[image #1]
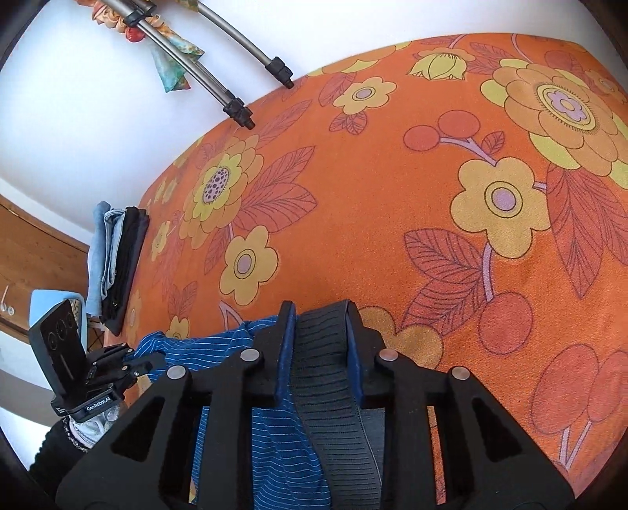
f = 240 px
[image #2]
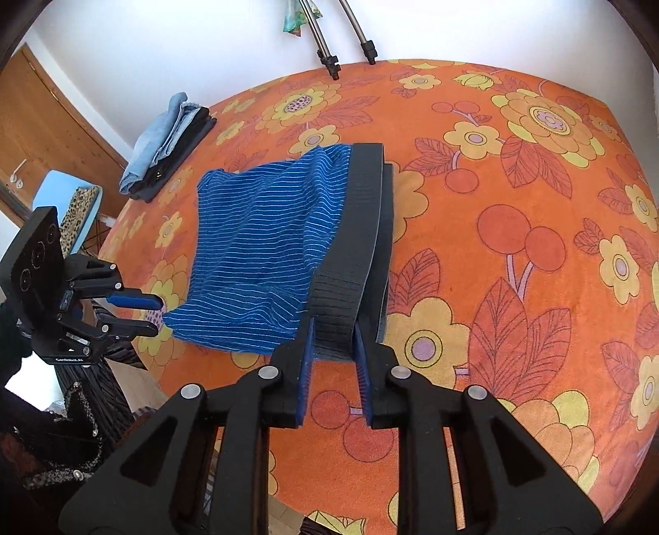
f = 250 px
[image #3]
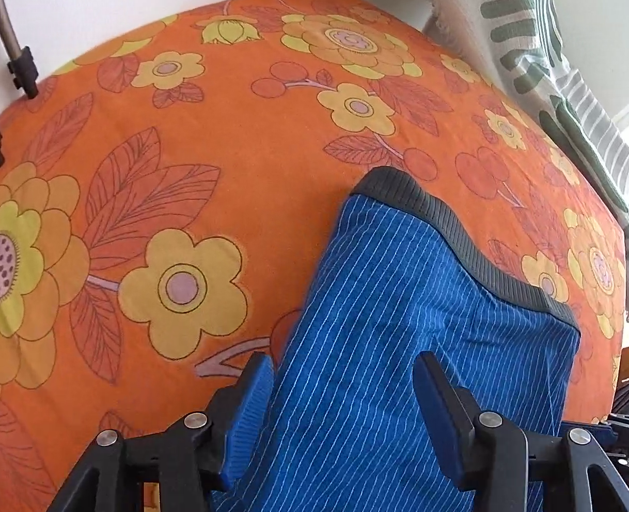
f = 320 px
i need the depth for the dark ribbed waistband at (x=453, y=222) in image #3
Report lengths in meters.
Close to 0.189 meters.
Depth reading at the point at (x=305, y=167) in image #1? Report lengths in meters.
I'd estimate 0.210 meters.
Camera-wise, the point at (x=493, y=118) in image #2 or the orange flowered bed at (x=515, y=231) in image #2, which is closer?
Should be the orange flowered bed at (x=515, y=231) in image #2.
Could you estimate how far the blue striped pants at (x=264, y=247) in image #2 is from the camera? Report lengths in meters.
About 0.228 meters from the camera.
